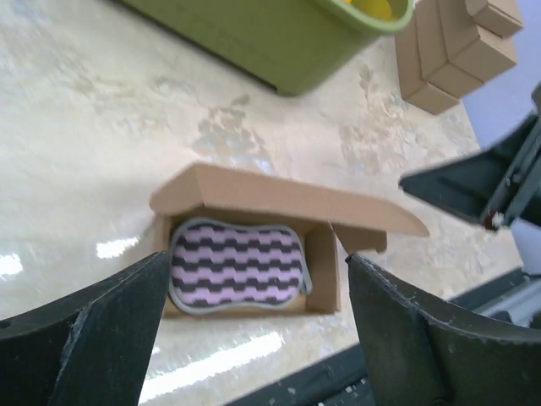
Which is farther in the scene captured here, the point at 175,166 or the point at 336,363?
the point at 336,363

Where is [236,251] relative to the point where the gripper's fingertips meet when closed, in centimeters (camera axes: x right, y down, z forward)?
(-3.2, 2.2, 18.4)

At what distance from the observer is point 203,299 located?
311mm

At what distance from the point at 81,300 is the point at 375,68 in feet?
1.998

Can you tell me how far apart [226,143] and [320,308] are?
0.218 meters

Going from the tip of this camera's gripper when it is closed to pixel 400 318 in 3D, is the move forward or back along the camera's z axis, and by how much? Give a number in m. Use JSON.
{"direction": "back", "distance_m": 0.059}

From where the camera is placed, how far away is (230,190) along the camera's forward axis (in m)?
0.199

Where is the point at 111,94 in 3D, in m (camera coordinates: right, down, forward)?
(-0.173, -0.117, 0.342)

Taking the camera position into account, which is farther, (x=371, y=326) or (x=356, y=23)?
(x=356, y=23)

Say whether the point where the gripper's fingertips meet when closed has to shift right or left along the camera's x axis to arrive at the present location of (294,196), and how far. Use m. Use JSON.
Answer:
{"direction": "right", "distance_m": 0.021}

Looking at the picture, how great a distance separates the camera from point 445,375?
0.066m

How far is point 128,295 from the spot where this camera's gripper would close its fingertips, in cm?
5.8

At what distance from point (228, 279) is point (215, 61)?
0.275 meters

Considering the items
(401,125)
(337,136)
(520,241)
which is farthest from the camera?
(520,241)

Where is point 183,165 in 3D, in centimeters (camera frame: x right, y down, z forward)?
(-10.1, -4.4, 36.0)

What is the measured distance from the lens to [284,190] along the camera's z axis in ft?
0.744

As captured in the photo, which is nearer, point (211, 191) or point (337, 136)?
point (211, 191)

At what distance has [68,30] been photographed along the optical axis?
1.111ft

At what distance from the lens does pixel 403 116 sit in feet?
1.918

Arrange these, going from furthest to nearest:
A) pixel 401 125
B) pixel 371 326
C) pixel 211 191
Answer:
pixel 401 125
pixel 211 191
pixel 371 326

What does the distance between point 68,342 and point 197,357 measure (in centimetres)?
26.6

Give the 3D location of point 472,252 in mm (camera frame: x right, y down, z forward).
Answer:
(346, 82, 574)

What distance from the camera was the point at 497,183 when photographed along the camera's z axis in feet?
0.917

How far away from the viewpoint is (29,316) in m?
0.079

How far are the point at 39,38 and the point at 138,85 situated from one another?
3.80 inches

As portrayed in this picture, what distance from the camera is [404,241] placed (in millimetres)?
496

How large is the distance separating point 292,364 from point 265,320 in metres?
0.057
